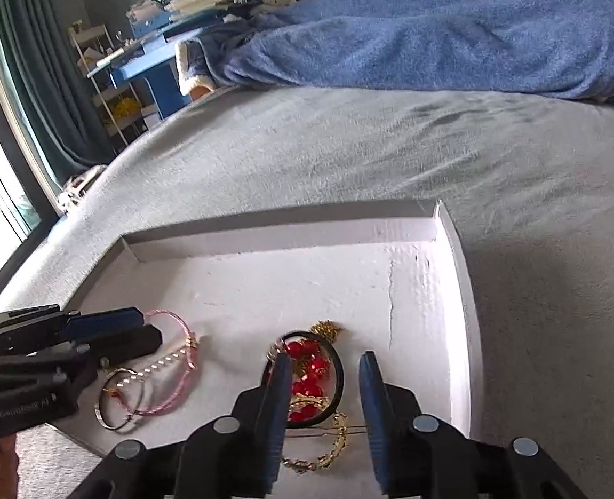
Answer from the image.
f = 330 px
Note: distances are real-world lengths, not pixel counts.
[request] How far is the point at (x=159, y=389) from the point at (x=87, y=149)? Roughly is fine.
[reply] A straight line from the point at (x=159, y=389) to the point at (x=87, y=149) would be 201 cm long.
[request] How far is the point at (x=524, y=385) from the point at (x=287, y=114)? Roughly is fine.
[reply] A straight line from the point at (x=524, y=385) to the point at (x=287, y=114) would be 58 cm long.
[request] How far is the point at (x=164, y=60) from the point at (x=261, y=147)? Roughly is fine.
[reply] A straight line from the point at (x=164, y=60) to the point at (x=261, y=147) would be 119 cm long.
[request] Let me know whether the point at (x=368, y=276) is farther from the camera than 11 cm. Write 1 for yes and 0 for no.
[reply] 1
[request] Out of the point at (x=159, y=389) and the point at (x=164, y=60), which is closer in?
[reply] Comparing the point at (x=159, y=389) and the point at (x=164, y=60), the smaller distance from the camera belongs to the point at (x=159, y=389).
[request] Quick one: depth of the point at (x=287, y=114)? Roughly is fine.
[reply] The camera is separated from the point at (x=287, y=114) by 59 cm.
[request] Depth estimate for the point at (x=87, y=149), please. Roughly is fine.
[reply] The point at (x=87, y=149) lies at roughly 160 cm from the camera.
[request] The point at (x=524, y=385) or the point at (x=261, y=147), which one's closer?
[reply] Comparing the point at (x=261, y=147) and the point at (x=524, y=385), the smaller distance from the camera belongs to the point at (x=524, y=385).
